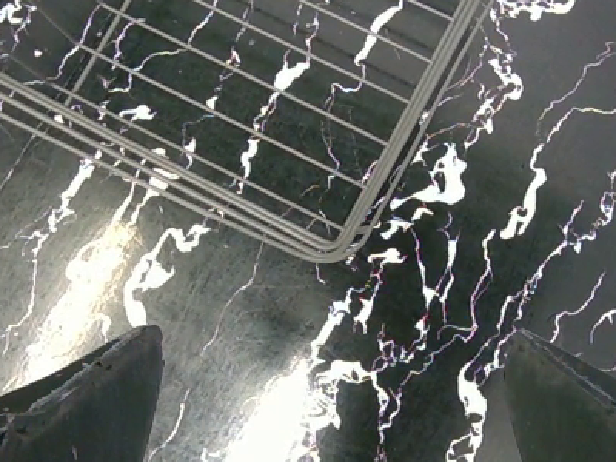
**Compute the depth of point (x=334, y=6) in camera coordinates. Report lengths in centimetres. A rough figure will do. Tell me briefly.**
From the lens, point (x=334, y=6) is about 41 cm away.

**Depth estimate for point (x=351, y=127), please. Report lengths in centimetres. A rough figure will do. Tell me briefly.**
Looking through the camera, point (x=351, y=127) is about 39 cm away.

**What is the distance between the camera and point (x=254, y=77)? Report lengths in centimetres. A rough figure will do. Tell me briefly.**
In camera coordinates, point (x=254, y=77) has a depth of 41 cm.

**How far is point (x=410, y=57) from me, looking through this camera? Report lengths in centimetres. A rough figure will do. Tell me briefly.**
Point (x=410, y=57) is at a depth of 40 cm.

**How much distance separates the camera from point (x=468, y=23)? Report lengths in centimetres. A rough figure will do. Tell me briefly.**
The range from the camera to point (x=468, y=23) is 41 cm.

**Measure how far point (x=410, y=57) and point (x=351, y=127) are from each other. Report lengths in centimetres. A rough figure will do. Tell me briefly.**
The vector from point (x=410, y=57) to point (x=351, y=127) has a length of 6 cm.

**Looking at this photo, what's the depth of point (x=507, y=54)? Report lengths in centimetres. A rough figure will do. Tell me briefly.**
The camera is separated from point (x=507, y=54) by 40 cm.

